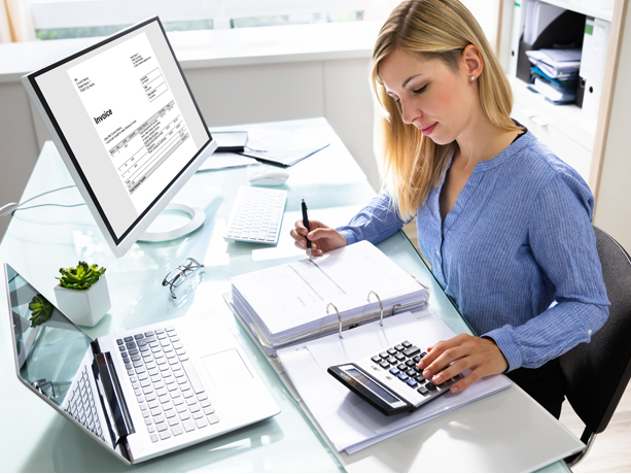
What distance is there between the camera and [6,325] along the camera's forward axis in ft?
3.31

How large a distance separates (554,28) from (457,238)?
59.6 inches

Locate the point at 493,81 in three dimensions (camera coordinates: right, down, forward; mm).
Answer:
(324, -282, 1046)

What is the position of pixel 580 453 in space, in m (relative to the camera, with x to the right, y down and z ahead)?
(0.40, 0.33, 0.87)

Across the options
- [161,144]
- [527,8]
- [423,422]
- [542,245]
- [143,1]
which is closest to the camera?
[423,422]

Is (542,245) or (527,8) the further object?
(527,8)

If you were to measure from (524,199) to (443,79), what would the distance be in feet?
0.82

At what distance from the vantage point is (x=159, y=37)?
1.33m

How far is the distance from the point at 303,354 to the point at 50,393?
357 millimetres

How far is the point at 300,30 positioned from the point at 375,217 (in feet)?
6.16

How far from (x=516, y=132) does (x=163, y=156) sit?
73 cm

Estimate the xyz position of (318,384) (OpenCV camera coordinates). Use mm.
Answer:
(4, 213, 826)

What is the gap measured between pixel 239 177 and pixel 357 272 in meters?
0.69

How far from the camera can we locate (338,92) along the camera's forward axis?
256cm

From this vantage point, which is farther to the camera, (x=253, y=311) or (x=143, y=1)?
(x=143, y=1)

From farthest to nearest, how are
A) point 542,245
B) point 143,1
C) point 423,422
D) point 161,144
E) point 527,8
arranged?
point 143,1, point 527,8, point 161,144, point 542,245, point 423,422

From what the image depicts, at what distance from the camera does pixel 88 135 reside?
994mm

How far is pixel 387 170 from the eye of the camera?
1297 mm

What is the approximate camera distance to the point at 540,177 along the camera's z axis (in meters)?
0.97

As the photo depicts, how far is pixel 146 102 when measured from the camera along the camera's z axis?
1.21 m

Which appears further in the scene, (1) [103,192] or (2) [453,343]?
(1) [103,192]

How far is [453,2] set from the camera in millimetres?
1000

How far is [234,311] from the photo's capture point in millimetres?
1028
